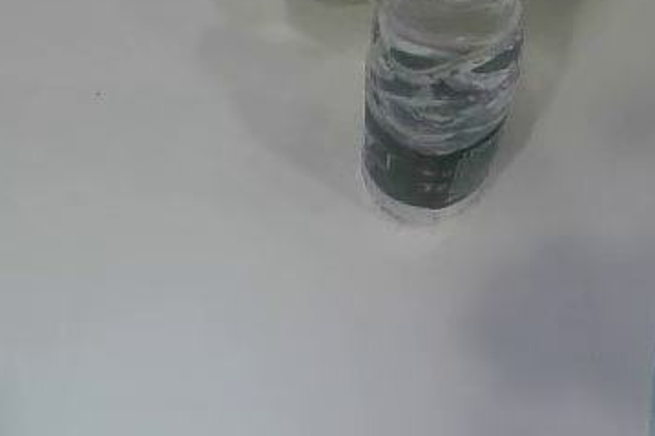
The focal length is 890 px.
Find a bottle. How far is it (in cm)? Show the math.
Location: (447, 26)
Opposite edges: (368, 78), (516, 85)
Size in pixels = sqrt((516 - 368)^2 + (85 - 78)^2) = 148 px
Physical size ≈ 5.5 cm
Depth = focal length * physical size / size in pixels = 890 * 5.5 / 148 = 33.1 cm
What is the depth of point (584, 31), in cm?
46.0
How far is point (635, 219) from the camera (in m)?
0.43
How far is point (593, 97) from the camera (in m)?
0.45
